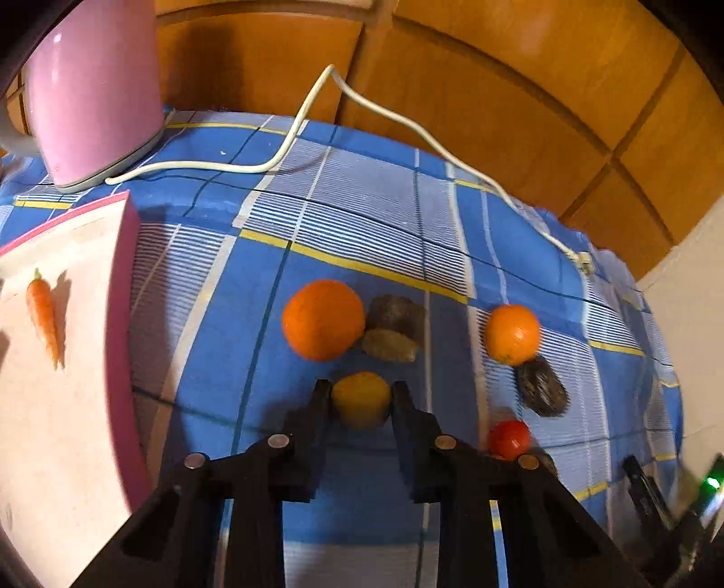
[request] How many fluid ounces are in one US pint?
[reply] One US pint contains 16 US fluid ounces.
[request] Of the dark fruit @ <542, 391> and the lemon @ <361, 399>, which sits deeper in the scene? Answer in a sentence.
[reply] Ranking the dark fruit @ <542, 391> and the lemon @ <361, 399> by depth, the farther comes out as the dark fruit.
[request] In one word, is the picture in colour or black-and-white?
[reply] Colour
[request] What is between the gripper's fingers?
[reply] A rounded yellow object
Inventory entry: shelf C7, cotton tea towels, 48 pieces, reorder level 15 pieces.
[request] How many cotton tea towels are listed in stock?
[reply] There are 48 pieces of cotton tea towels listed in stock.
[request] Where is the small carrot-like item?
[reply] The small carrot-like item is in the white tray with the pink rim.
